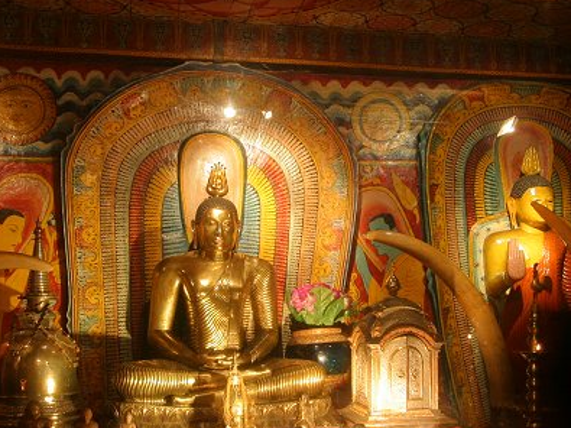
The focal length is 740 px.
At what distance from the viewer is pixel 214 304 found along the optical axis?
5.47 metres

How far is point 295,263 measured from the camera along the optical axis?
222 inches

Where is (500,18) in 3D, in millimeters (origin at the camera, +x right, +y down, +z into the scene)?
(1461, -1328, 4954)

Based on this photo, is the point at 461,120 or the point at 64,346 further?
the point at 461,120

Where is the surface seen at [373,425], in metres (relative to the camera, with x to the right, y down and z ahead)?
(0.53, 1.27, 4.46)

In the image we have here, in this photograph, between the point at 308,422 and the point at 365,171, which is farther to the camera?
the point at 365,171

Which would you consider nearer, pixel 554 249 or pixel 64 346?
pixel 64 346

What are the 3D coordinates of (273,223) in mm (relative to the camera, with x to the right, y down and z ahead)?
(-85, 71, 5695)

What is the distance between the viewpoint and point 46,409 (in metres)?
4.23

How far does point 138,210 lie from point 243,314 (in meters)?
1.09

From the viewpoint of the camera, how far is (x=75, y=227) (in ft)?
17.5

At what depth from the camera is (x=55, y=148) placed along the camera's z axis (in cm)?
534

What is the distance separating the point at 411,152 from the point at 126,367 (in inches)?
102

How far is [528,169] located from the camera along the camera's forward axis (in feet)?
18.2

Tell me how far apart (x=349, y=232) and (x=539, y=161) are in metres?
1.54

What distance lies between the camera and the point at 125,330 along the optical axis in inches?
211

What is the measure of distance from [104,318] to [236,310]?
3.07 ft

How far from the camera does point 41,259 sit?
4.80 m

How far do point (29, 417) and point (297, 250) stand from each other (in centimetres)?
228

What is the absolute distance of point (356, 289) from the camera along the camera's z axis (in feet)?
18.3

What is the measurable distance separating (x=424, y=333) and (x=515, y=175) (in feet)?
5.25
